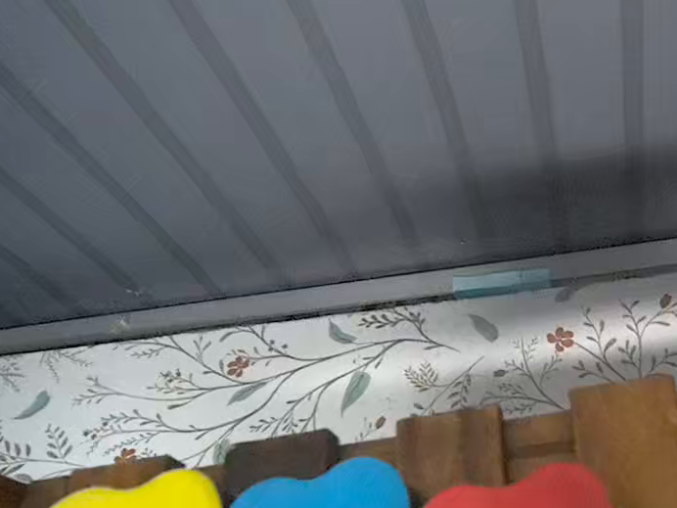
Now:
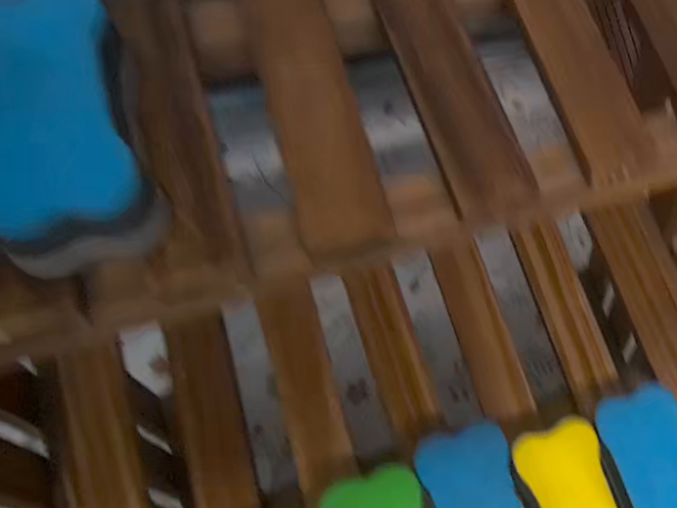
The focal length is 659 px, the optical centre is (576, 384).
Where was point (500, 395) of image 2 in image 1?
out of view
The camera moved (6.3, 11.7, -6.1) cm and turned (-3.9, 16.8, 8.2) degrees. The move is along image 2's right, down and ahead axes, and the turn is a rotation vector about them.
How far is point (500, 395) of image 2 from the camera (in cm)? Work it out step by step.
Match in image 1: out of view, so can't triangulate
Estimated depth ≈ 29.4 cm
